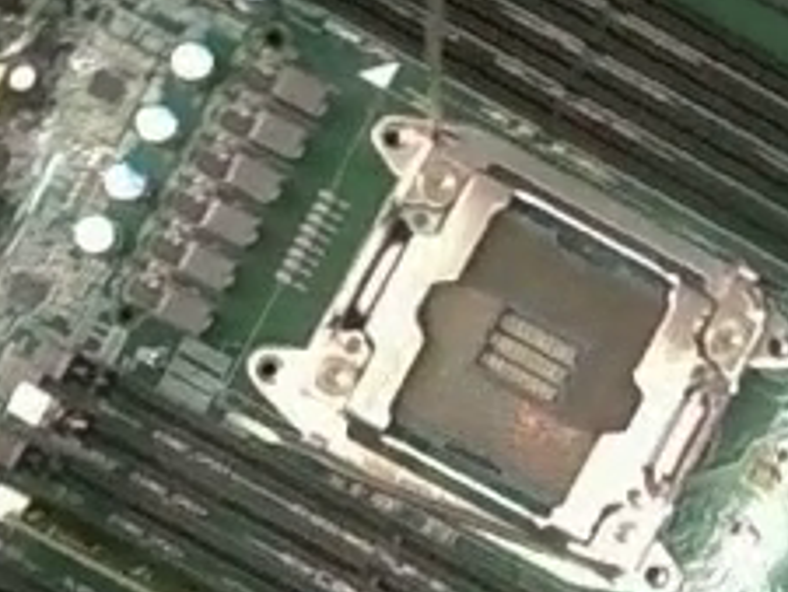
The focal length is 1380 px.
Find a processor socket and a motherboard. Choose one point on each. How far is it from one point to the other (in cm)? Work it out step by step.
Processor socket: pixel (527, 362), depth ≈ 29.5 cm
Motherboard: pixel (365, 348), depth ≈ 29.2 cm
Gap across the image ≈ 3.5 cm
Depth gap = 29.5 - 29.2 = 0.3 cm
Distance = sqrt(gap across the image^2 + depth gap^2) = sqrt(3.5^2 + 0.3^2) = 3.5 cm
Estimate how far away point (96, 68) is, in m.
0.293
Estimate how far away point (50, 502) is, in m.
0.288
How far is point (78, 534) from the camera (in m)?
0.293
